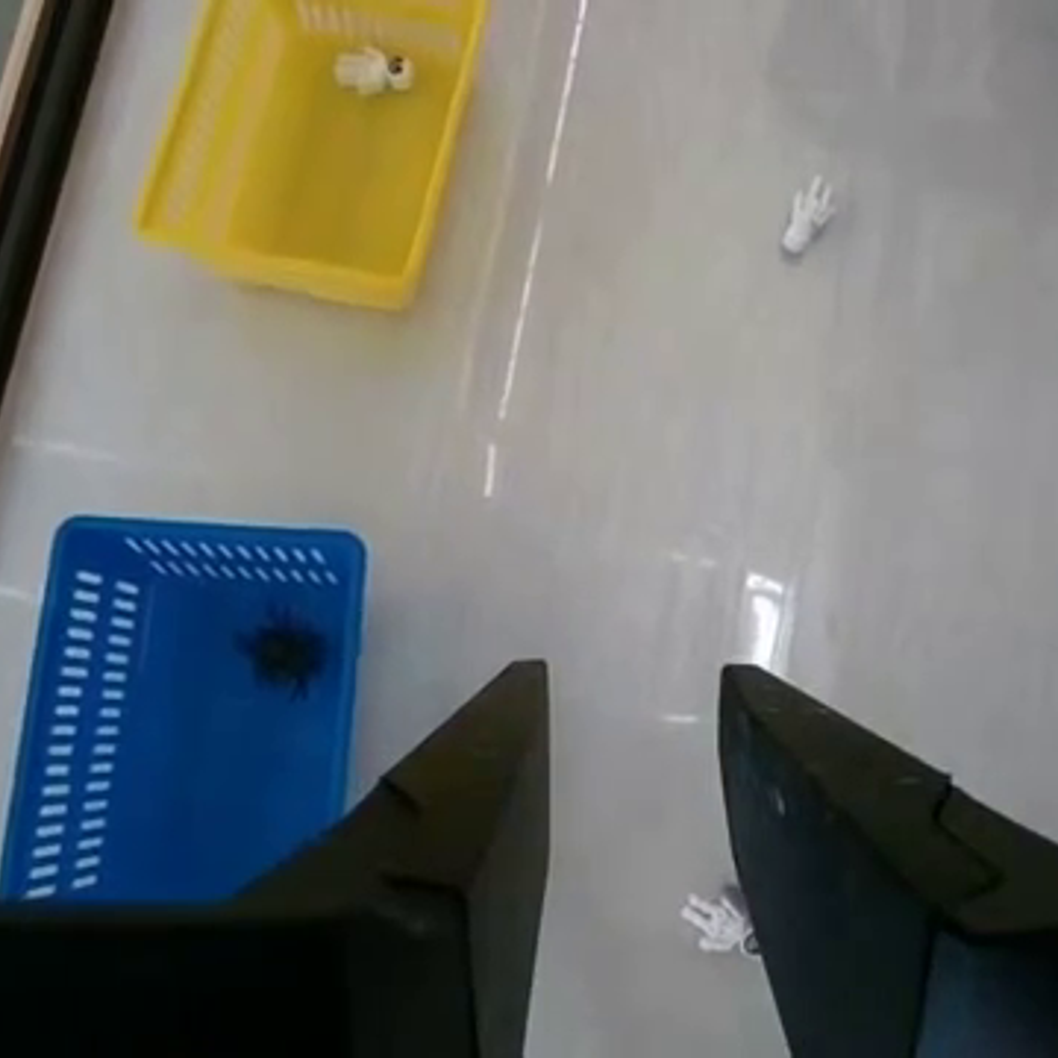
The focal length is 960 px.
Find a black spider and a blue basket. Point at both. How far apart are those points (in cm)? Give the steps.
Black spider: pixel (286, 648), depth: about 38.5 cm
Blue basket: pixel (180, 768), depth: about 37.8 cm
Gap in the image plane: about 6.2 cm
Depth gap = 38.5 - 37.8 = 0.7 cm
Total distance = sqrt(gap in the image plane^2 + depth gap^2) = sqrt(6.2^2 + 0.7^2) = 6.2 cm
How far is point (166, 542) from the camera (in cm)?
35.0
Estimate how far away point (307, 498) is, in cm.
40.3
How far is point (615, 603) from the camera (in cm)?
39.4
